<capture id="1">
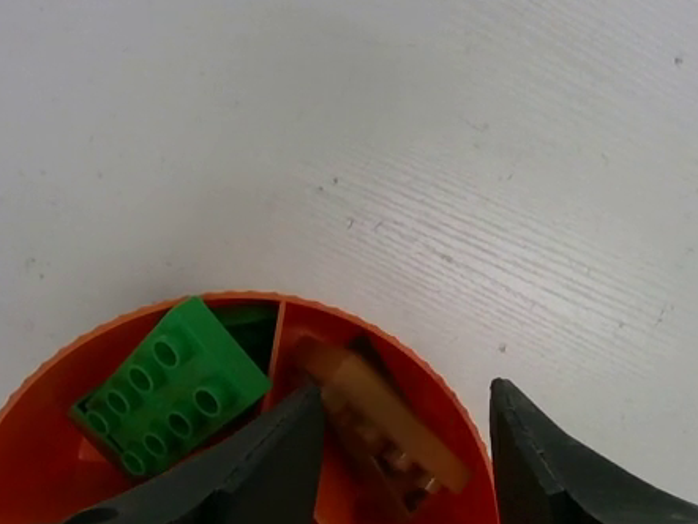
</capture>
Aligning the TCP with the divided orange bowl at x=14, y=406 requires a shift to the left.
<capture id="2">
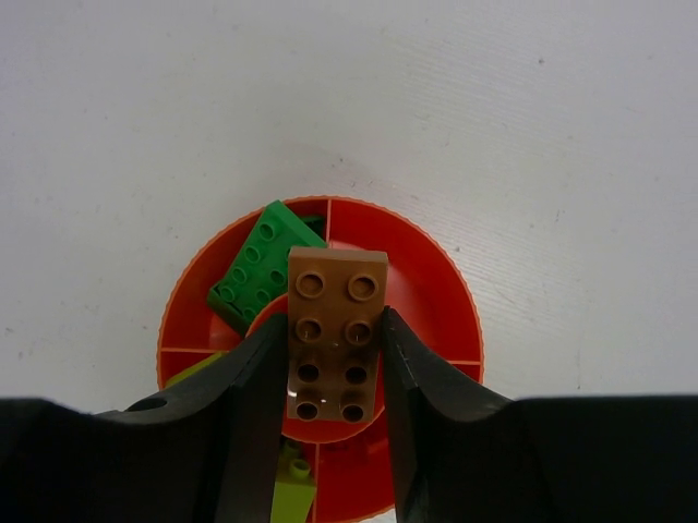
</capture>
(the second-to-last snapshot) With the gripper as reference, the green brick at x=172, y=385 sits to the left.
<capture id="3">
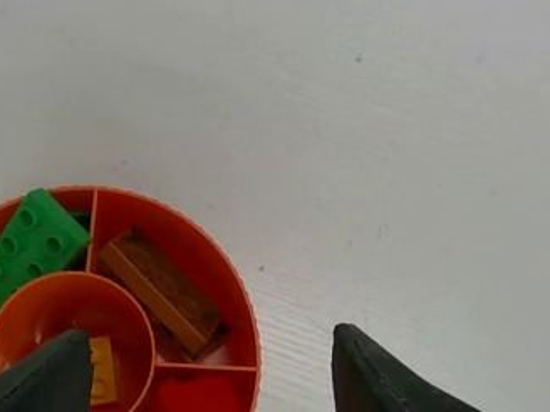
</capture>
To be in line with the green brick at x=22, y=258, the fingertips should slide 3.3 inches to the left.
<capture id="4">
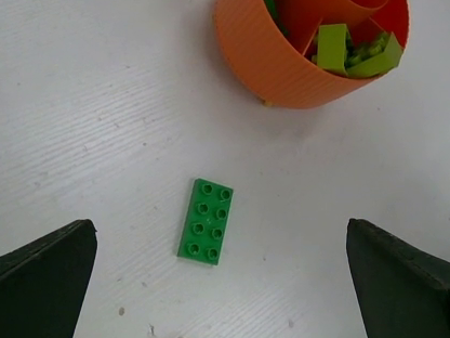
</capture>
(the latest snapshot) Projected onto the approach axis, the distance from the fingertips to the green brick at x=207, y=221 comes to 4.2 inches.
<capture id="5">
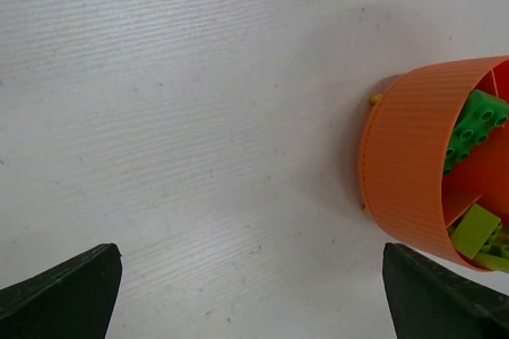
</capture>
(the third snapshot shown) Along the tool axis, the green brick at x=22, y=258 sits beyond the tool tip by 3.8 inches.
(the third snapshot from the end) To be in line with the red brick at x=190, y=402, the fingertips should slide 0.5 inches to the left.
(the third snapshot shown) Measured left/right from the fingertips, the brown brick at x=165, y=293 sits 1.0 inches to the left.
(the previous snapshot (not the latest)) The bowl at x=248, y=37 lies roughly 8.1 inches from the fingertips.
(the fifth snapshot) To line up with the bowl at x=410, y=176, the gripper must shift right.
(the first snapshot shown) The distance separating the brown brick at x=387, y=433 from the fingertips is 1.4 inches.
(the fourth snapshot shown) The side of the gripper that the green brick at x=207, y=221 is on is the left.
